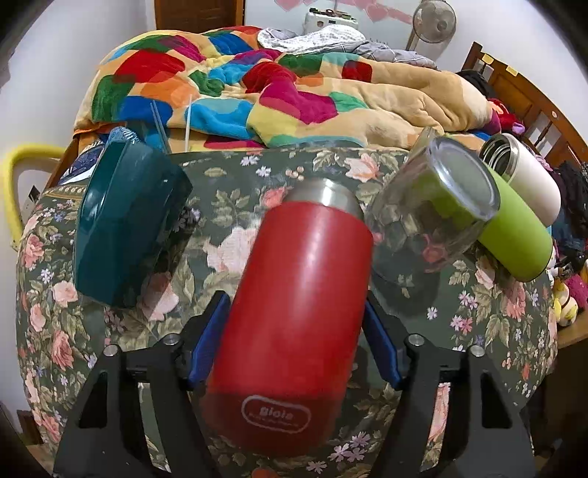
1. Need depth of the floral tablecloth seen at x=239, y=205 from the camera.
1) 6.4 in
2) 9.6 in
1
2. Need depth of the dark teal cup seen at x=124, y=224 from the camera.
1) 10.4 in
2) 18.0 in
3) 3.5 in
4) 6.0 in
3
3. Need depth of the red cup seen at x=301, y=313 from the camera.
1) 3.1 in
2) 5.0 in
1
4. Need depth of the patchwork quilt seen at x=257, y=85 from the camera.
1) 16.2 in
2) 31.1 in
1
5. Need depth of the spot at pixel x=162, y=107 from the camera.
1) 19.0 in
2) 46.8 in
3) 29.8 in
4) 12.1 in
4
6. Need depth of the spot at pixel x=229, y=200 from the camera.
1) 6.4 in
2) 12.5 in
1
